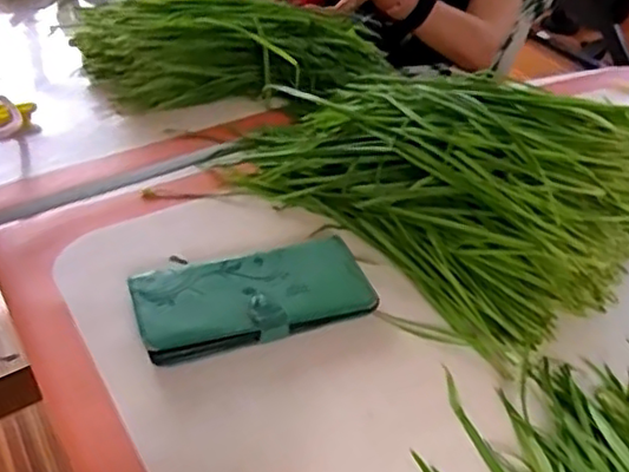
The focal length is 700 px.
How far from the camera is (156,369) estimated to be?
449 mm

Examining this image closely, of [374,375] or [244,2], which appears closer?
[374,375]

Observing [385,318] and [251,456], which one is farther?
[385,318]

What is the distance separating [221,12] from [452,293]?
395mm

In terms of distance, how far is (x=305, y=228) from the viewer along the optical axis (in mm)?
569

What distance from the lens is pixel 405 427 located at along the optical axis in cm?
42.7

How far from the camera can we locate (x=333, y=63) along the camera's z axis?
748 millimetres

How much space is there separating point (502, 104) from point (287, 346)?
0.837 feet

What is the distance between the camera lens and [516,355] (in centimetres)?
45.9

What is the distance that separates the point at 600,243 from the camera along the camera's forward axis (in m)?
0.487

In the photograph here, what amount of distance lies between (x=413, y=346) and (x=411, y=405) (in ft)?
0.166

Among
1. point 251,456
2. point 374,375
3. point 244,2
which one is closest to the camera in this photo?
point 251,456

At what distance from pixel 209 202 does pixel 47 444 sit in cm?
70.4

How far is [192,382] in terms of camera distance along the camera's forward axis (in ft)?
1.461

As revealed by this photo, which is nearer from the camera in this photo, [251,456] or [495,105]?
[251,456]

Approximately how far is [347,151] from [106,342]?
241mm

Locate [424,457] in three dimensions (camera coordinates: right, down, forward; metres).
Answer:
(0.065, 0.131, 0.411)

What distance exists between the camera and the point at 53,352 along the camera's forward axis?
44.6 centimetres

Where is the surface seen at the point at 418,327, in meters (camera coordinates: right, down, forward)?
(0.074, 0.065, 0.492)

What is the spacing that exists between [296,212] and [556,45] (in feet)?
7.479

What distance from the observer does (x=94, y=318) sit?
46.8 centimetres

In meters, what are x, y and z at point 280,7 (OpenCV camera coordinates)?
(-0.037, -0.249, 0.760)

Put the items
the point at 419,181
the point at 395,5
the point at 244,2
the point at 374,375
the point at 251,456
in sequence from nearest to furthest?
the point at 251,456, the point at 374,375, the point at 419,181, the point at 244,2, the point at 395,5
